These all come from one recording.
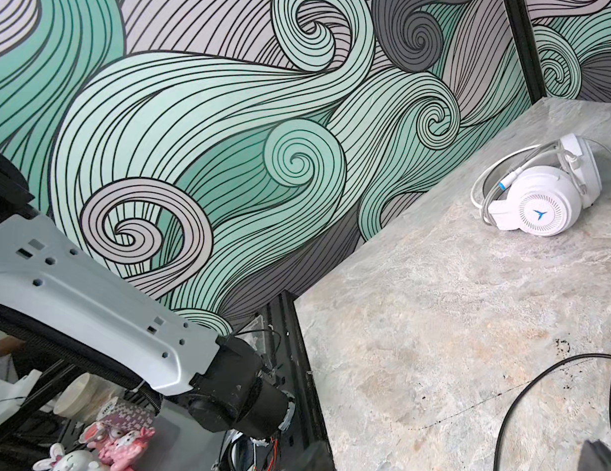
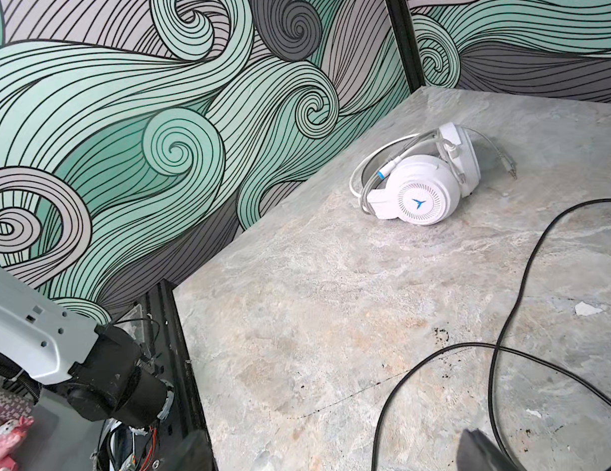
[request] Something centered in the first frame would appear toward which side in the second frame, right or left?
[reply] left
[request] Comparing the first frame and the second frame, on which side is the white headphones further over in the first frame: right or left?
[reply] right
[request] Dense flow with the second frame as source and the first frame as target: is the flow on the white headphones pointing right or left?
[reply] right
